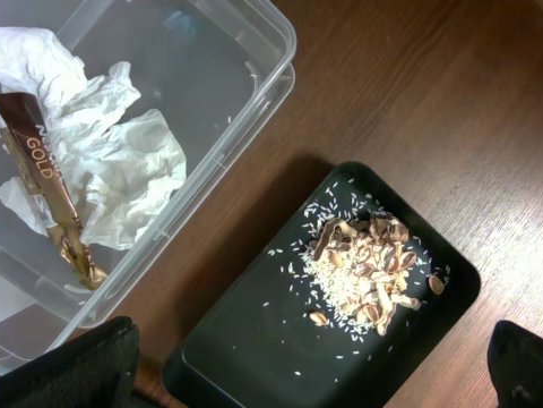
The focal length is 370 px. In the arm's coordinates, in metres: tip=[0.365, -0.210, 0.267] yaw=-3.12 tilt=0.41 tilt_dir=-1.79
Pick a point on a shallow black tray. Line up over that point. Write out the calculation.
Shallow black tray: pixel (255, 341)
Where the gripper would land: (284, 230)
Gap right in the picture ≈ -0.028 m
Gap up in the picture ≈ -0.113 m
Picture right, in the arm's axes = (cos(yaw), sin(yaw)) = (cos(-3.12), sin(-3.12)) = (-1.000, -0.022)
Picture up, in the arm's axes = (-sin(yaw), cos(yaw)) = (0.022, -1.000)
Move = gap right × picture right + gap up × picture up = -0.028 × (-1.000, -0.022) + (-0.113) × (0.022, -1.000) = (0.026, 0.114) m
Goal = tip + move = (0.365, -0.210) + (0.026, 0.114) = (0.391, -0.096) m
Distance to move = √(0.026² + 0.114²) = 0.117 m
Lined up to begin with (within 0.02 m)? 0.117 ≥ 0.02, so no
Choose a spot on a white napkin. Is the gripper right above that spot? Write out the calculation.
White napkin: pixel (122, 162)
Where the gripper would land: (284, 230)
Gap right in the picture ≈ -0.144 m
Gap up in the picture ≈ 0.062 m
Picture right, in the arm's axes = (cos(yaw), sin(yaw)) = (cos(-3.12), sin(-3.12)) = (-1.000, -0.022)
Picture up, in the arm's axes = (-sin(yaw), cos(yaw)) = (0.022, -1.000)
Move = gap right × picture right + gap up × picture up = -0.144 × (-1.000, -0.022) + 0.062 × (0.022, -1.000) = (0.145, -0.059) m
Goal = tip + move = (0.365, -0.210) + (0.145, -0.059) = (0.510, -0.269) m
Distance to move = √(0.145² + (-0.059)²) = 0.157 m
Lined up (within 0.02 m)? 0.157 ≥ 0.02, so no
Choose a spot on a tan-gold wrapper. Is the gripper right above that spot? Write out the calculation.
Tan-gold wrapper: pixel (14, 109)
Where the gripper would land: (284, 230)
Gap right in the picture ≈ -0.207 m
Gap up in the picture ≈ 0.099 m
Picture right, in the arm's axes = (cos(yaw), sin(yaw)) = (cos(-3.12), sin(-3.12)) = (-1.000, -0.022)
Picture up, in the arm's axes = (-sin(yaw), cos(yaw)) = (0.022, -1.000)
Move = gap right × picture right + gap up × picture up = -0.207 × (-1.000, -0.022) + 0.099 × (0.022, -1.000) = (0.209, -0.094) m
Goal = tip + move = (0.365, -0.210) + (0.209, -0.094) = (0.574, -0.304) m
Distance to move = √(0.209² + (-0.094)²) = 0.229 m
Lined up (within 0.02 m)? 0.229 ≥ 0.02, so no
